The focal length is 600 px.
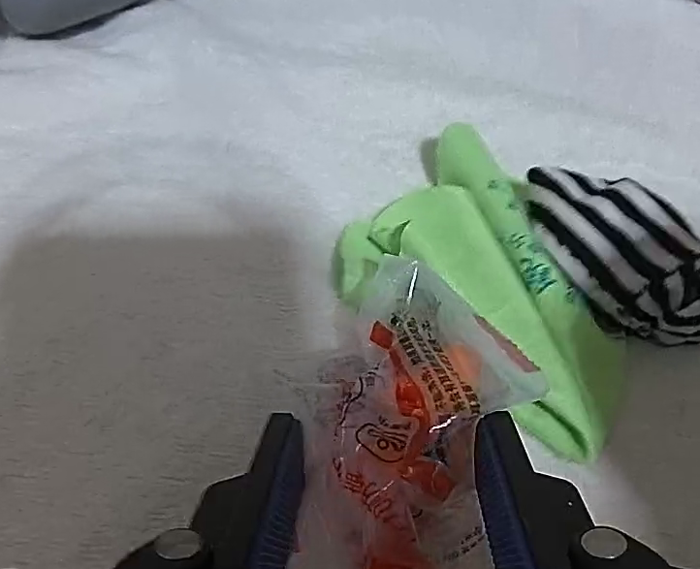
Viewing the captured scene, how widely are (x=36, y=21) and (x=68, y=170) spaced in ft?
0.285

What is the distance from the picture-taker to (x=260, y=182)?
184 mm

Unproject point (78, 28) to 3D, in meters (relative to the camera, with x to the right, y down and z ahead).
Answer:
(-0.122, -0.112, 0.228)

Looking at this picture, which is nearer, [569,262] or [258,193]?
[569,262]

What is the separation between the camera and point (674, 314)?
0.148 meters

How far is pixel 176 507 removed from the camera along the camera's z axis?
0.400ft

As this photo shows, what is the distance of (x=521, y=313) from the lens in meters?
0.156

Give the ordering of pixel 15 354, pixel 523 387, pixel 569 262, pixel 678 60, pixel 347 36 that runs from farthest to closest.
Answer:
pixel 678 60, pixel 347 36, pixel 569 262, pixel 15 354, pixel 523 387

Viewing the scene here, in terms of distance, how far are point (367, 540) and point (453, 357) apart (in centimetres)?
4.0

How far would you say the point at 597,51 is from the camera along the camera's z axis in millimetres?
283

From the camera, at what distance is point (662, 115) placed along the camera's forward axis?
0.834ft

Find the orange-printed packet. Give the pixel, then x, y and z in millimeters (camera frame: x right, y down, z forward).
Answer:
[401,445], at (10, 31, 111)

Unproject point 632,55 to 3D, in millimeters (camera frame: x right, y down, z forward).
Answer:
(156, -128, 289)

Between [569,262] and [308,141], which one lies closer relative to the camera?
[569,262]

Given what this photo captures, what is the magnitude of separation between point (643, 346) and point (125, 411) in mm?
148

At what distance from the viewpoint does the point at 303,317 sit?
156 millimetres

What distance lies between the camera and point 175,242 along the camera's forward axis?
0.165m

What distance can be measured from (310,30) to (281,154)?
0.287 feet
